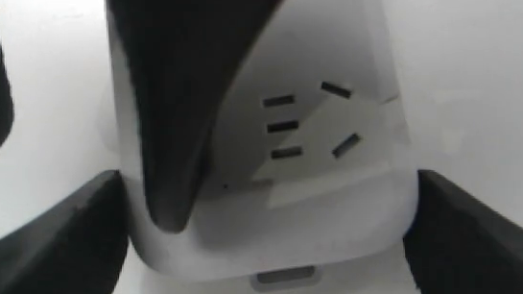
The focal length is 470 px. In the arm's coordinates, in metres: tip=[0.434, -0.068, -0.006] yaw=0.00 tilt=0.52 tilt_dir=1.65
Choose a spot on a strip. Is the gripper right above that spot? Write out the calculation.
Strip: at (346, 145)
Going straight down, the gripper lands at: (272, 223)
Error right in the image ~ 0.018 m
Error up in the image ~ 0.019 m
Image right, in the arm's axes = (cos(yaw), sin(yaw)) = (cos(0.00), sin(0.00)) = (1.000, 0.000)
Image up, in the arm's axes = (-sin(yaw), cos(yaw)) = (0.000, 1.000)
Move = error right * image right + error up * image up = 0.018 * (1.000, 0.000) + 0.019 * (0.000, 1.000) = (0.018, 0.019) m
Goal = tip + move = (0.434, -0.068) + (0.018, 0.019) = (0.452, -0.049) m
Length of the move = sqrt(0.018**2 + 0.019**2) = 0.026 m
Lined up (within 0.02 m)? 0.026 >= 0.02, so no
